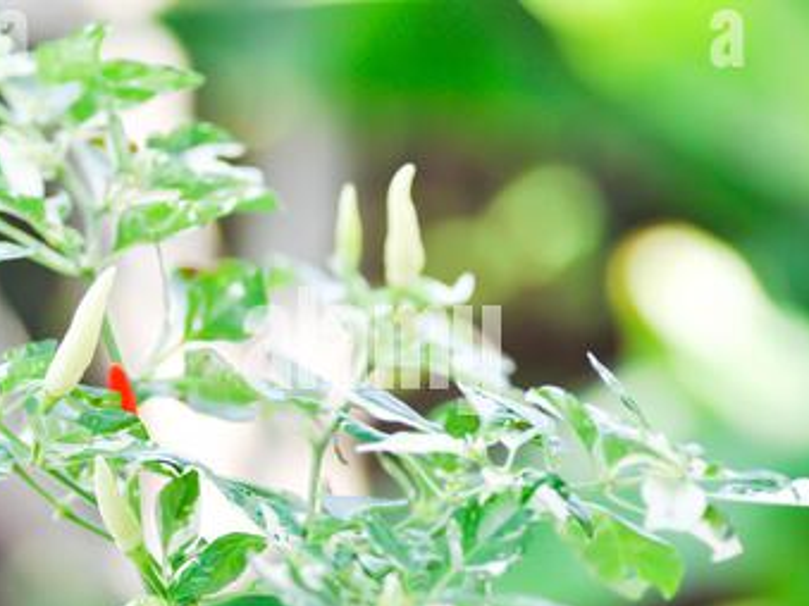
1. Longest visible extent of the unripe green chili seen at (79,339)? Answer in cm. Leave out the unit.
3.1
